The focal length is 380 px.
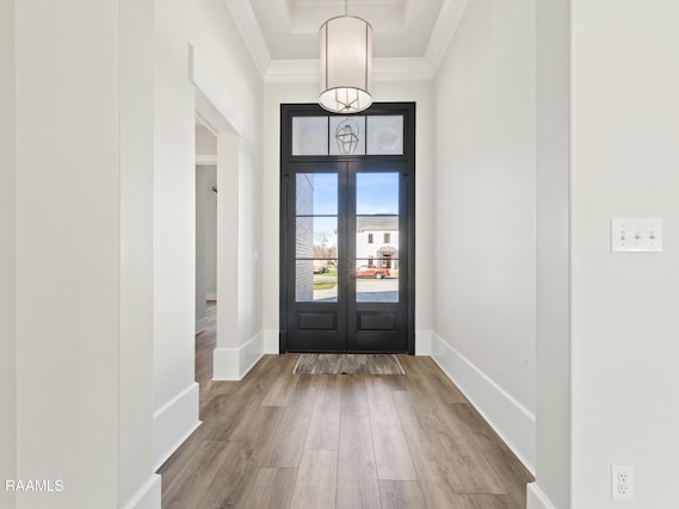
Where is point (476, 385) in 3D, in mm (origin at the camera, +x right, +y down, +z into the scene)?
(977, 935, 2701)

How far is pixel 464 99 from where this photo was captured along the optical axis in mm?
3092

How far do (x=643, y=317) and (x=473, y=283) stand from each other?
1.64 metres

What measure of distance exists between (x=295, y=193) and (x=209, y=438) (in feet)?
9.17

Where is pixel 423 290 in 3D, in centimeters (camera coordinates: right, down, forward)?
(94, 40, 426)

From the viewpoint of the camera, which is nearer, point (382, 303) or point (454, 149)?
point (454, 149)

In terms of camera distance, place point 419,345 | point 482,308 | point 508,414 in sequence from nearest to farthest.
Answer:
1. point 508,414
2. point 482,308
3. point 419,345

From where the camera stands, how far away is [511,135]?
2.20m

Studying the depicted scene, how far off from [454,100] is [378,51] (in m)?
1.21

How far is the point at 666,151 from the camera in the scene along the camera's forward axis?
1.24 m

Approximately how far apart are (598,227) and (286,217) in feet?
11.3

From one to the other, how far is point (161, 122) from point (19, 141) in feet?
2.81

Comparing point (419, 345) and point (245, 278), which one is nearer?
point (245, 278)

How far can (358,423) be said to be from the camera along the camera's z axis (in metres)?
2.43

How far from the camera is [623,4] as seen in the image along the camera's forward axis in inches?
48.7

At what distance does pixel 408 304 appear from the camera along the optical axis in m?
4.31

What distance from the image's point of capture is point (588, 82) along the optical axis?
1.24 metres

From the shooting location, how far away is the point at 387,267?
4.34 metres

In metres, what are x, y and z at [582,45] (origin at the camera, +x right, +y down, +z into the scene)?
(0.80, -0.68, 1.24)

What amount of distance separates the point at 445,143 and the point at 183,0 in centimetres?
249

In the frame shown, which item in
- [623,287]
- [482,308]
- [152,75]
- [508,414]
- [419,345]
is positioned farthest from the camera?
[419,345]

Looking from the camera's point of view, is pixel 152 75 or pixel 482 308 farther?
pixel 482 308

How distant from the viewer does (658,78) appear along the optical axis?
1.24 m
